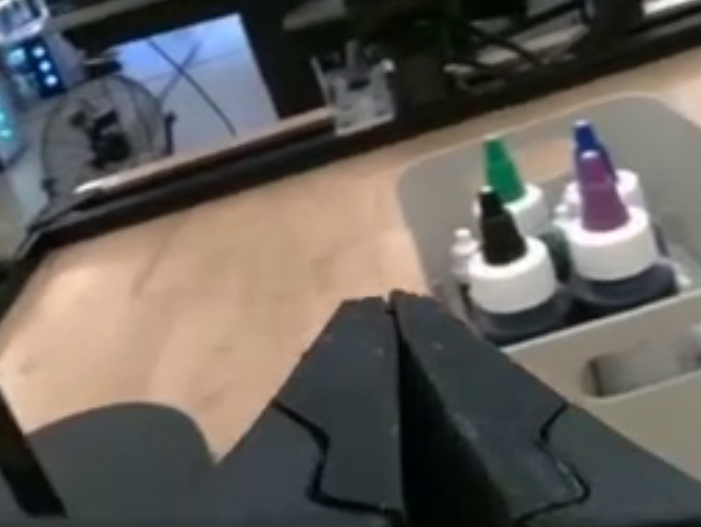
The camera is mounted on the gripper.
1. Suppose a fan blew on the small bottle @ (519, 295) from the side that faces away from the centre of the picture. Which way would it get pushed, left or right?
left
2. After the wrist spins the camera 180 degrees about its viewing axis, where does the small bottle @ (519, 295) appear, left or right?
left
